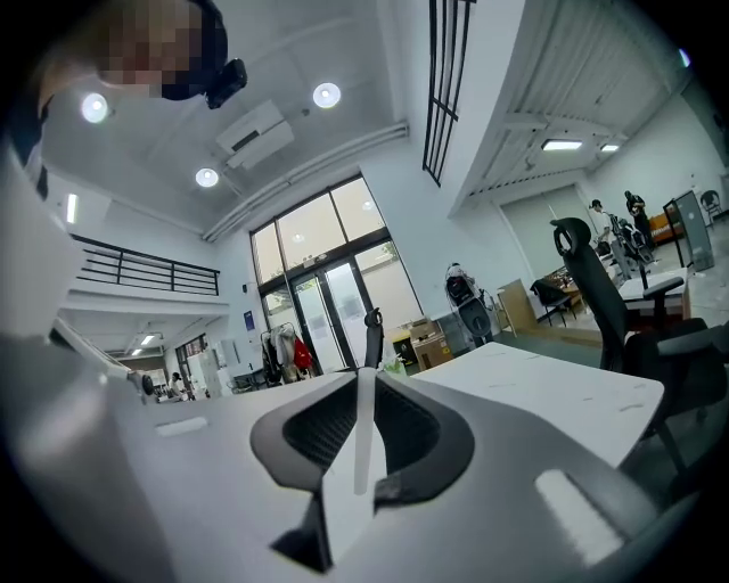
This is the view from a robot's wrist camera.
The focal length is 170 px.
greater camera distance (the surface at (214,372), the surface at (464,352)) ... The surface at (214,372).
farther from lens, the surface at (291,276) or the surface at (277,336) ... The surface at (291,276).
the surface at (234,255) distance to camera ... 4.0m.
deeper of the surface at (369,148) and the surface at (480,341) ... The surface at (369,148).
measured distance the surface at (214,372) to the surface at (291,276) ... 3.2m.
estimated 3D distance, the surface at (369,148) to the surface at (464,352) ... 4.7m.
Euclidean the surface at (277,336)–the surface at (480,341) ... 3.5m.
